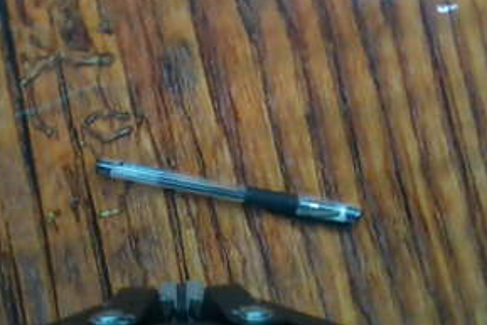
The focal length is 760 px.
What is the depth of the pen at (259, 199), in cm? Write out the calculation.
Real size ~ 14.7 cm
Endpoints: (96, 169), (359, 218)
Size in the image = sqrt((359 - 96)**2 + (218 - 169)**2) = 268 px
Depth = focal length * real size / size in the image = 760 * 14.7 / 268 = 41.7 cm
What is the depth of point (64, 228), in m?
0.42
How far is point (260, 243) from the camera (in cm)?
42.7
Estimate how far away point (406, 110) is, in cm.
42.7
